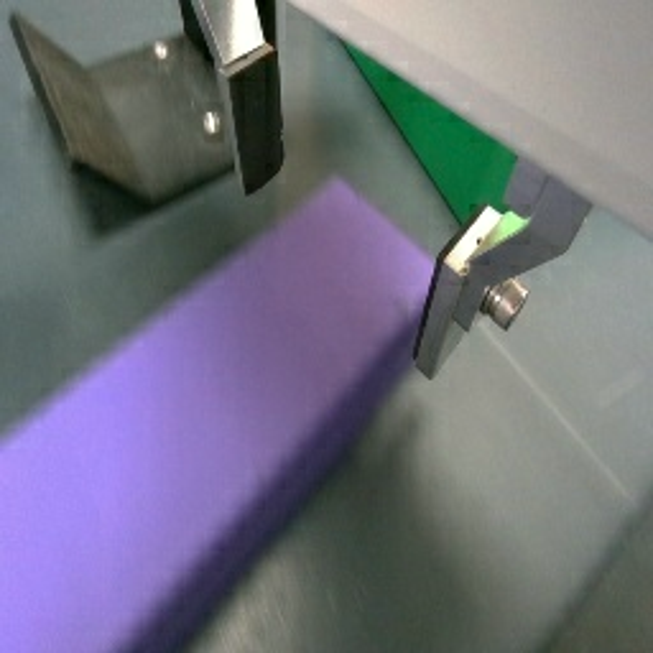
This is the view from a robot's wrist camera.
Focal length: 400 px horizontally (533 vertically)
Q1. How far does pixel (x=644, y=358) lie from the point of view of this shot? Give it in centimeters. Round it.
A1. 17 cm, roughly.

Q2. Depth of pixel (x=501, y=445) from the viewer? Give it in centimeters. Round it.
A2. The camera is 15 cm from pixel (x=501, y=445).

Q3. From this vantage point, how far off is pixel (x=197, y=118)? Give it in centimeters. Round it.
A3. 23 cm or so.

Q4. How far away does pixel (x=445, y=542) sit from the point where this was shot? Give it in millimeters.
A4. That's 135 mm.

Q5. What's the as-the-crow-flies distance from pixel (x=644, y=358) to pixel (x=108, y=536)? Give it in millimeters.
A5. I'd say 212 mm.

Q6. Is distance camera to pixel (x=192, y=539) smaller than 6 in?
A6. yes

